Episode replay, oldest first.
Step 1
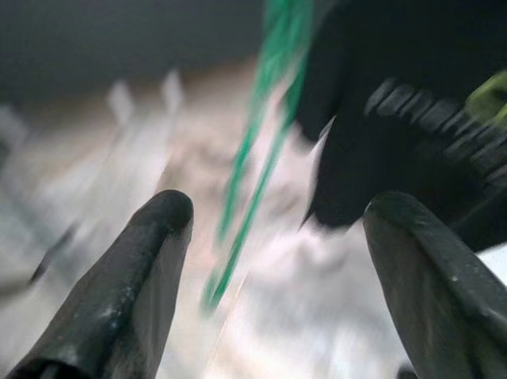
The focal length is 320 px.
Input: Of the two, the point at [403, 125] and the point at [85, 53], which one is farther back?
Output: the point at [85, 53]
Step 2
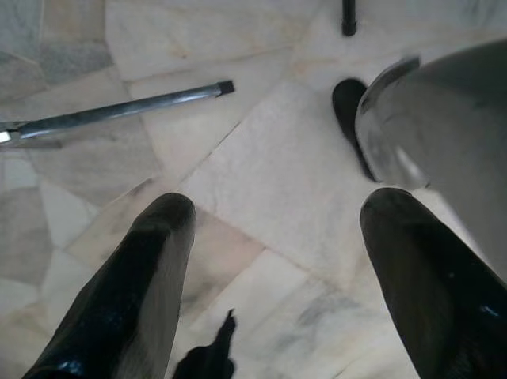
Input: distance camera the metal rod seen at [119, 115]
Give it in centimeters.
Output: 46.1 centimeters
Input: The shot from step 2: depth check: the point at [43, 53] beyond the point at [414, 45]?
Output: yes
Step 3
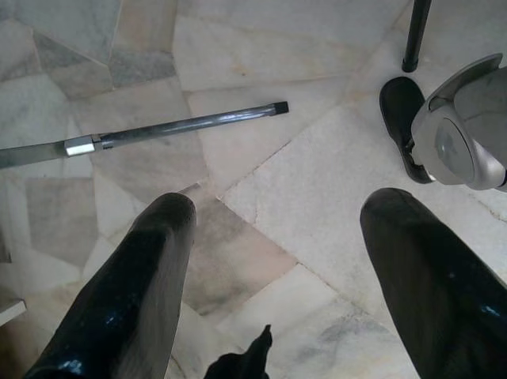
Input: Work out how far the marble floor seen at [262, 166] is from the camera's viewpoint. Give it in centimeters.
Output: 65.5 centimeters
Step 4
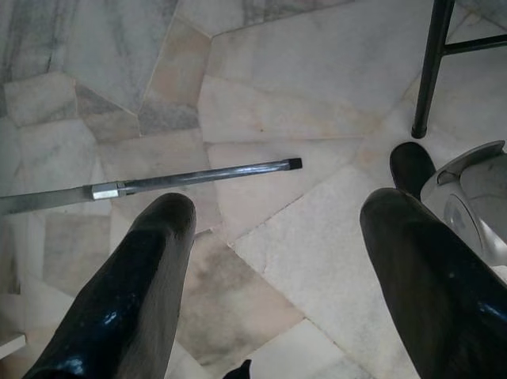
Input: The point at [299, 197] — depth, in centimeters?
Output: 65.2 centimeters
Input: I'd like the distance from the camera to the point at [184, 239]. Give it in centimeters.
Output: 9.0 centimeters
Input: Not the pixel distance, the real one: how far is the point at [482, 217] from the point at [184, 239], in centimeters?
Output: 25.8 centimeters
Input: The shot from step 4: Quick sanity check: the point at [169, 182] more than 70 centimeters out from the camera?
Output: no
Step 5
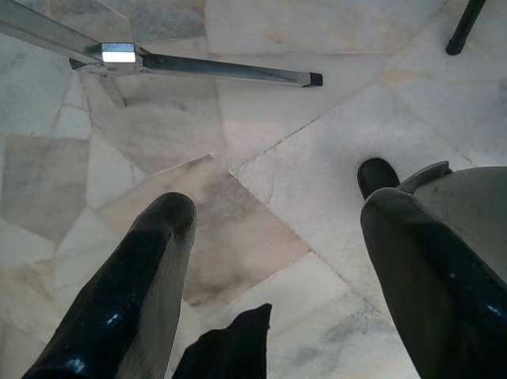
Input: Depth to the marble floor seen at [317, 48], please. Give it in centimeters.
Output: 58.8 centimeters
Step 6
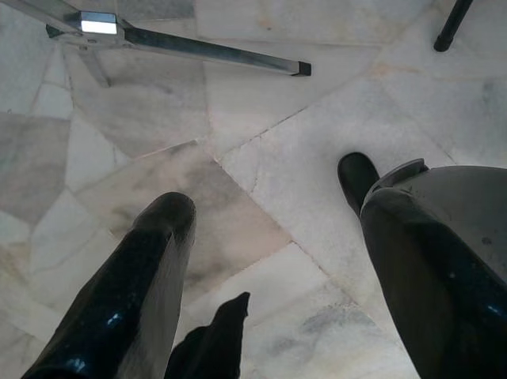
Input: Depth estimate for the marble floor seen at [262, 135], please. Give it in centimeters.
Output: 62.2 centimeters
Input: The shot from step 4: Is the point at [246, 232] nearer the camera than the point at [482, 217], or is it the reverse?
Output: the point at [482, 217]
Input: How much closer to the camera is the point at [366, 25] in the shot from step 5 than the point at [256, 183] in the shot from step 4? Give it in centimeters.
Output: 11.0 centimeters
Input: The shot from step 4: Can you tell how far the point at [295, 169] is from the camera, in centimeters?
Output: 64.9 centimeters
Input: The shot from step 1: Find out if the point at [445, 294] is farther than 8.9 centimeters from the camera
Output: no
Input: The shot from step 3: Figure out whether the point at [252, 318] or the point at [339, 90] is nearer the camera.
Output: the point at [339, 90]
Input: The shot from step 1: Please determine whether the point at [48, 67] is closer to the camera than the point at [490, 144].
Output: no
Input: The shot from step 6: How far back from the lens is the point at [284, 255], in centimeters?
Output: 65.3 centimeters
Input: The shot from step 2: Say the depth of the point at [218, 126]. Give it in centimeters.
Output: 61.1 centimeters
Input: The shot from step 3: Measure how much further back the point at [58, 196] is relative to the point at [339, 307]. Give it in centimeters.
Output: 16.6 centimeters
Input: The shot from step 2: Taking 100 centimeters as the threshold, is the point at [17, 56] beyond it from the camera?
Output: no
